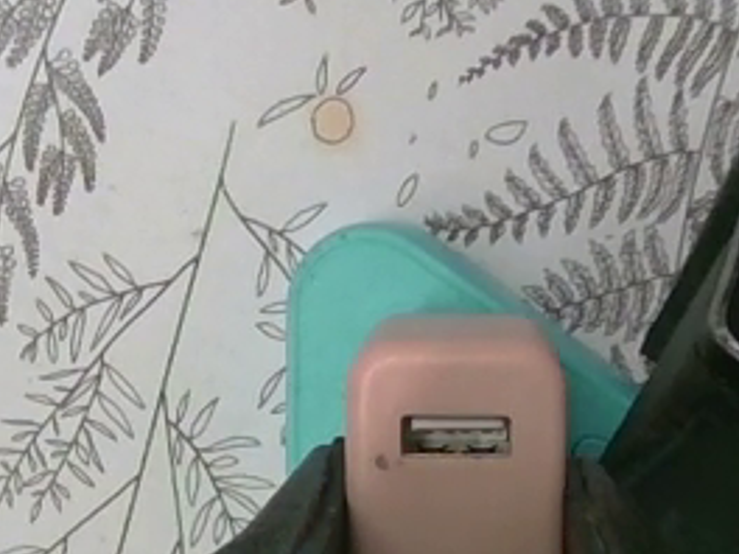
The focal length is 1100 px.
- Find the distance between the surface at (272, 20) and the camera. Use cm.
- ~21.1 centimeters
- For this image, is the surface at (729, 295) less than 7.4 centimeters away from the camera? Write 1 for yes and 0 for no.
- 0
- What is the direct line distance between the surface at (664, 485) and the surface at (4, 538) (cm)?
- ~13.1 centimeters
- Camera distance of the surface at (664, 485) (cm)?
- ~14.3 centimeters
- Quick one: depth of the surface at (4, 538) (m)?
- ~0.213 meters
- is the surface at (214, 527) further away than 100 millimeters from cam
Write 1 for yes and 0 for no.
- 1
